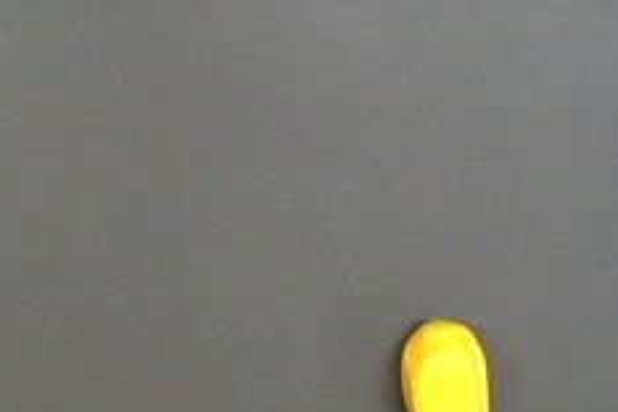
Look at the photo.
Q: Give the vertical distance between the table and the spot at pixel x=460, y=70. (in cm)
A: Around 0.0 cm
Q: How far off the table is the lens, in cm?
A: Around 63.9 cm
